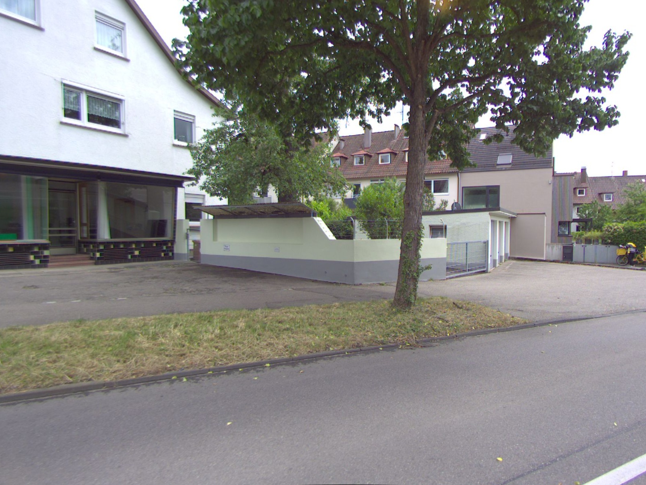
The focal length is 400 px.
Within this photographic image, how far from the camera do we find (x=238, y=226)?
13.9m

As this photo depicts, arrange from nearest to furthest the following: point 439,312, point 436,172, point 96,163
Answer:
point 439,312
point 96,163
point 436,172

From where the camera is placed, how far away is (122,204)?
62.4 ft

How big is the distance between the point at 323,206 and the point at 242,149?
14.6 m

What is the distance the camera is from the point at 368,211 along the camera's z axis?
39.3ft

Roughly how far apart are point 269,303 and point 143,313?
2259 mm

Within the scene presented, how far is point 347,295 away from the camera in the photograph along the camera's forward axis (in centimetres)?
901

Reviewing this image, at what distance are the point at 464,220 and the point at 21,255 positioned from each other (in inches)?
599

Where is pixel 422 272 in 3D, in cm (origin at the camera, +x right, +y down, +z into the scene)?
(316, 92, 1235)

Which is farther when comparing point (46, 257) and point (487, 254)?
point (487, 254)

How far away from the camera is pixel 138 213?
18.4 metres

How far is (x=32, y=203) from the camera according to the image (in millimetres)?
13364

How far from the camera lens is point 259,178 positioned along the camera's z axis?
1168 centimetres

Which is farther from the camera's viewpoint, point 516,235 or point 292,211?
point 516,235

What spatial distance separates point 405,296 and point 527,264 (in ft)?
44.4

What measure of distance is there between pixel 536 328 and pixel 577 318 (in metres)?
1.67

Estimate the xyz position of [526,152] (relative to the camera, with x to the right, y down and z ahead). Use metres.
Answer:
(4.51, -1.93, 8.54)

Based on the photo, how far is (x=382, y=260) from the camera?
38.0 ft

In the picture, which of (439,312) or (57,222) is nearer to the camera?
(439,312)

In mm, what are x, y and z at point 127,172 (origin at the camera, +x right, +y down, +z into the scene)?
(-6524, -2234, 13837)

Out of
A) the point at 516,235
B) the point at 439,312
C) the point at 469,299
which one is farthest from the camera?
the point at 516,235

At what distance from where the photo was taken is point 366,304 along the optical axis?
7511 mm

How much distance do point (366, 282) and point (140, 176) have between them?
28.6 ft
